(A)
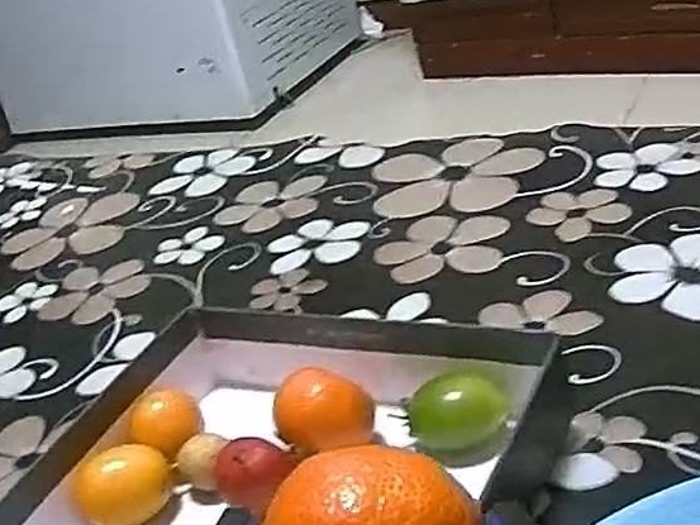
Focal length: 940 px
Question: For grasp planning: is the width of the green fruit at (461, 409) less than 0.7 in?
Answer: no

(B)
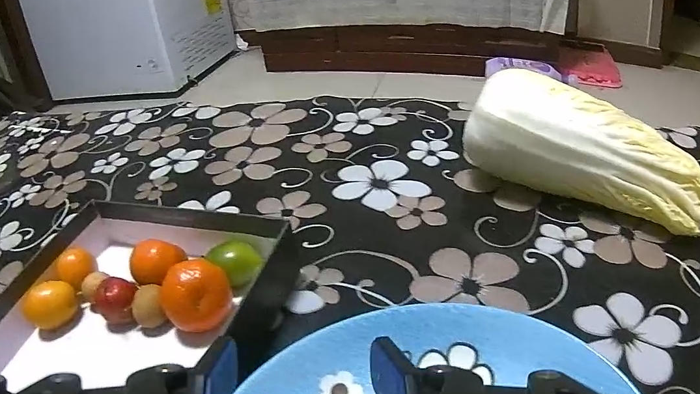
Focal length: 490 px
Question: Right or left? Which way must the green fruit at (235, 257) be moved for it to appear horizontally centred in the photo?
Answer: right

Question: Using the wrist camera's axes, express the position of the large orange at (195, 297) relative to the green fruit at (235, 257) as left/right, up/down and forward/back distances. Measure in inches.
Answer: left 0.7 in, down 0.8 in, back 1.3 in

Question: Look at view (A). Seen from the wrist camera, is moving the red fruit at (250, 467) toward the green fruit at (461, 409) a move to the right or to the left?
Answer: right

